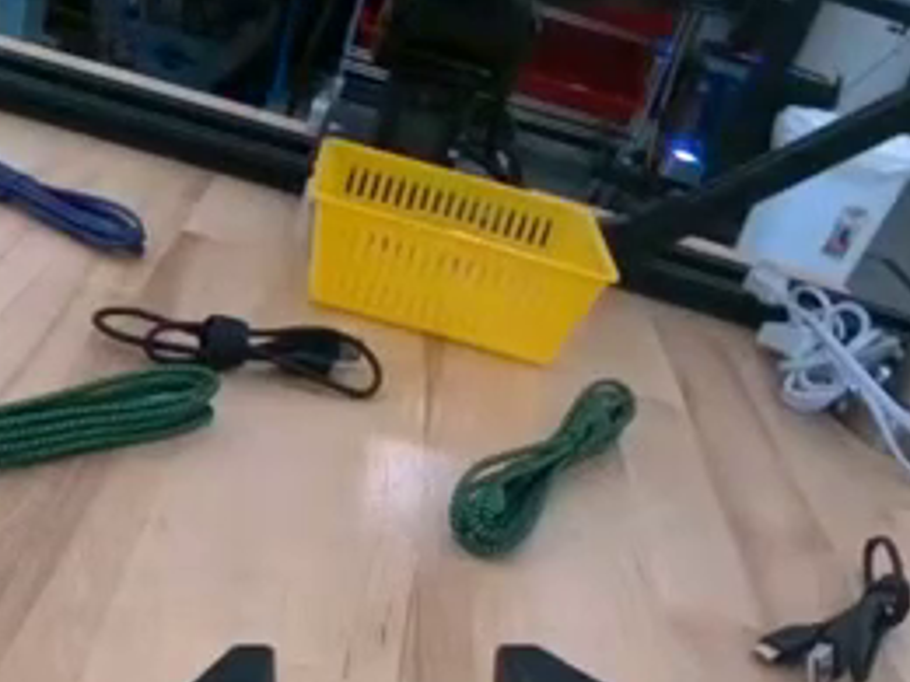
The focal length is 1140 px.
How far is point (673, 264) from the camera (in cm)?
72.6
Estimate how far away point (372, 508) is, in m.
0.418
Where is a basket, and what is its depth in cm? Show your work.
Position in the image: (456, 253)
Opposite edges: (317, 217), (597, 295)
Apparent size = √((597 − 317)² + (295 − 217)²) = 291 px
Actual size ≈ 13.9 cm
Distance = focal length × actual size ÷ apparent size = 1140 × 13.9 ÷ 291 = 54.5 cm
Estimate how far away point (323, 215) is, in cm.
54.3
